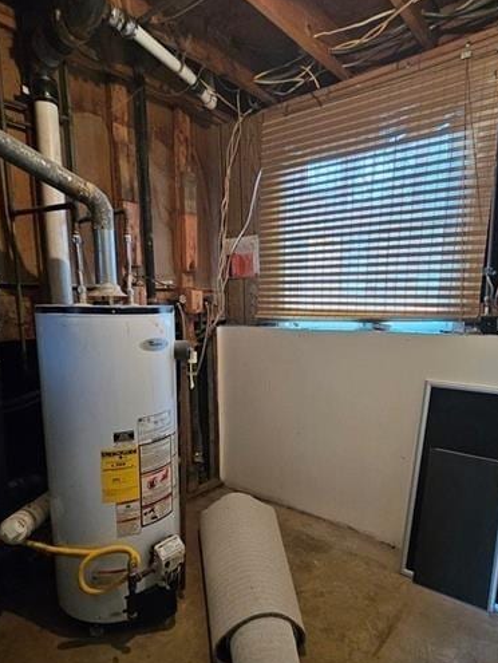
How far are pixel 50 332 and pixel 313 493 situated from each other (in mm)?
1667

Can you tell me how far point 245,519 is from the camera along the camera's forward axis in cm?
174

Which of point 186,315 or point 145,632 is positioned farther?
point 186,315

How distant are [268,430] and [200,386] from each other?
0.56 meters

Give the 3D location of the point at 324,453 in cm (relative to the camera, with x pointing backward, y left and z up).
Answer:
(-224, -43, -70)

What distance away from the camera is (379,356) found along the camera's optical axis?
206cm

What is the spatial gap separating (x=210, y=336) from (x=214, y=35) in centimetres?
160

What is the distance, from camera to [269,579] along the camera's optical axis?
4.65 feet

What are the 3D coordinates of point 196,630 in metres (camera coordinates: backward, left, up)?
(-1.44, 0.20, -1.15)

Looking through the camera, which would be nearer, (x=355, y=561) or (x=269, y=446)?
(x=355, y=561)

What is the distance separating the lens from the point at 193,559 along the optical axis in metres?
1.89

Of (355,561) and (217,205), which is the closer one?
(355,561)

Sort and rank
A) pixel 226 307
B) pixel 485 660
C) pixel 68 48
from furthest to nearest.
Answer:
pixel 226 307
pixel 68 48
pixel 485 660

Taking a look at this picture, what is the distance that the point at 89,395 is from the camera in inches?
53.5

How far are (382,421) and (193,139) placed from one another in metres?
2.07

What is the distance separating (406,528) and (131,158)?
7.73 feet

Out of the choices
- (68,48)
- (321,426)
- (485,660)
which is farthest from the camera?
(321,426)

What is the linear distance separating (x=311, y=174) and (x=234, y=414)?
1.51 m

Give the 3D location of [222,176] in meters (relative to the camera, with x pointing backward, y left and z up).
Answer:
(-2.83, 0.17, 0.99)

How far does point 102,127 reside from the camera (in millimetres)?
2287

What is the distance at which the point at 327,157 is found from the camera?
2.35 meters

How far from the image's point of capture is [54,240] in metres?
1.86

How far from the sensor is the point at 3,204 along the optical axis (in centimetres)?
187
